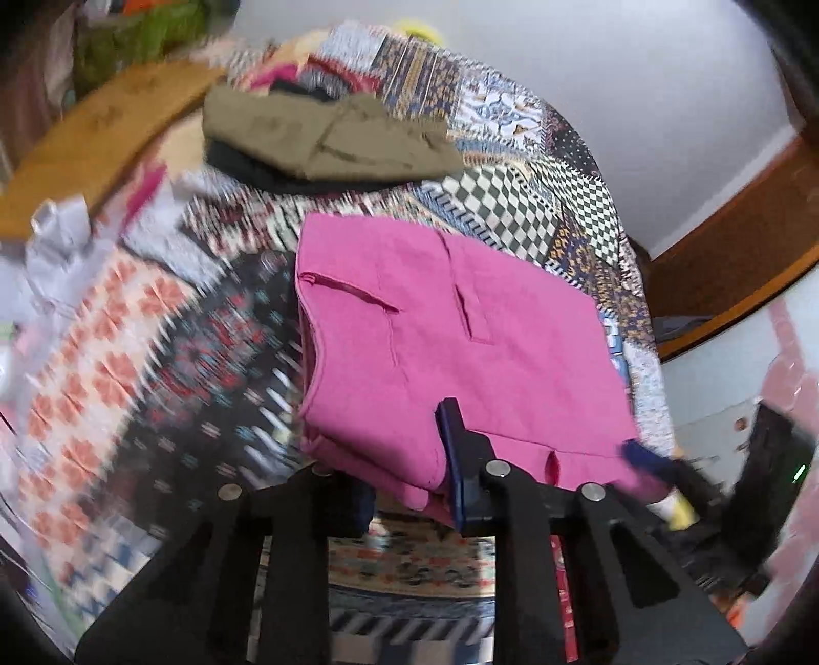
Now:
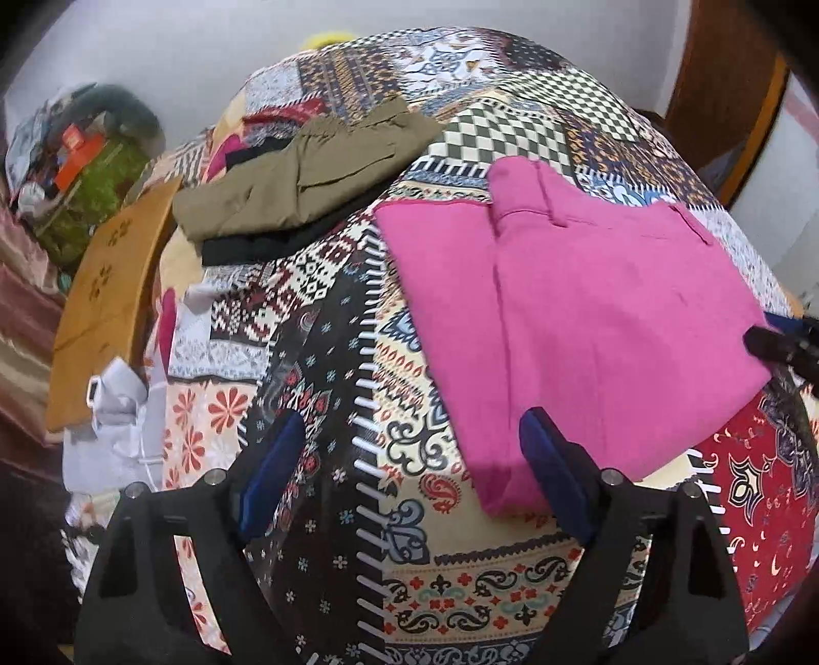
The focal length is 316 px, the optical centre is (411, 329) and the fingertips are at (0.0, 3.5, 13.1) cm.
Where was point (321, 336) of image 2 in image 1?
[280, 280]
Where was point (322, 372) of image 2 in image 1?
[266, 308]
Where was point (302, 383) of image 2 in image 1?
[243, 309]
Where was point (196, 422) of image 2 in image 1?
[126, 296]
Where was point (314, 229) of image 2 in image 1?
[308, 186]
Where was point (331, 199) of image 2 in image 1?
[340, 171]
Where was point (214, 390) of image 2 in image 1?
[156, 275]
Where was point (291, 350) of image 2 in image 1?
[245, 278]
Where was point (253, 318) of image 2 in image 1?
[220, 231]
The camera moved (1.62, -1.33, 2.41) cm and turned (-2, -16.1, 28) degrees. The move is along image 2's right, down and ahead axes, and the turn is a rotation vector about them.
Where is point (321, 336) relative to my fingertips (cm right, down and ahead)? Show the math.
Match in image 1: (280, 280)
Lens distortion: too large to triangulate
Depth by eye ≈ 19.3 cm
Right of the camera ≈ -5.7 cm
Down from the camera ≈ 0.5 cm
Offset = (right, down, depth) - fingertips = (-5.7, 0.5, 19.3) - (0.0, 3.5, 13.1) = (-5.7, -3.0, 6.2) cm
If I closed now, would that point be between the fingertips? no
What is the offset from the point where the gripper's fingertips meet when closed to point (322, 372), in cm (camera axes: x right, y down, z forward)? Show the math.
Match in image 1: (266, 308)
Lens distortion: too large to triangulate
Depth by eye ≈ 17.6 cm
Right of the camera ≈ -5.1 cm
Down from the camera ≈ 2.5 cm
Offset = (right, down, depth) - fingertips = (-5.1, 2.5, 17.6) - (0.0, 3.5, 13.1) = (-5.1, -1.0, 4.5) cm
If I closed now, would that point be between the fingertips? no
